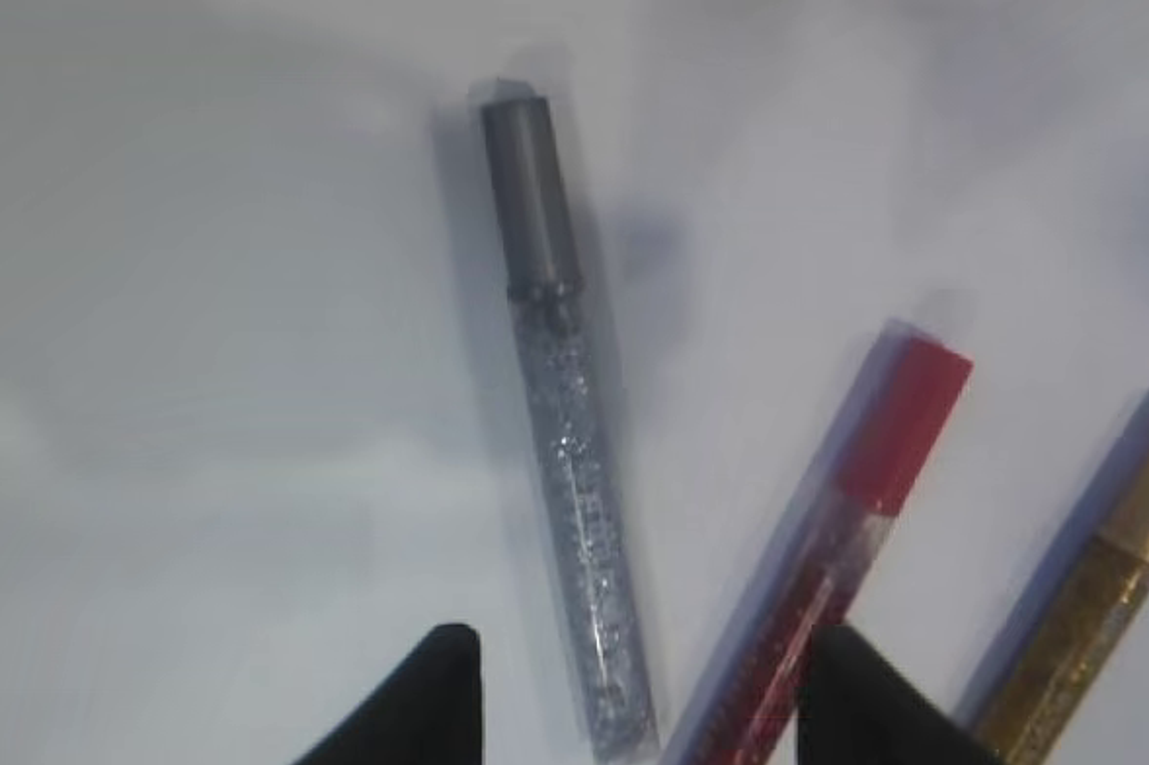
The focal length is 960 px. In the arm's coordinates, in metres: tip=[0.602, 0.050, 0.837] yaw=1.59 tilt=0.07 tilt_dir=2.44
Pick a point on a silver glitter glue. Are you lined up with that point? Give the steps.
Silver glitter glue: at (568, 440)
Spot straight below the gripper: (624, 496)
Offset right in the image: about -0.011 m
Offset up in the image: about 0.012 m
Image right, in the arm's axes = (cos(yaw), sin(yaw)) = (cos(1.59), sin(1.59)) = (-0.019, 1.000)
Image up, in the arm's axes = (-sin(yaw), cos(yaw)) = (-1.000, -0.019)
Move = offset right * image right + offset up * image up = -0.011 * (-0.019, 1.000) + 0.012 * (-1.000, -0.019) = (-0.012, -0.011) m
New position = tip + move = (0.602, 0.050) + (-0.012, -0.011) = (0.590, 0.039) m
Length of the move = sqrt((-0.012)^2 + (-0.011)^2) = 0.016 m
Lined up (within 0.02 m)? 0.016 < 0.02, so yes
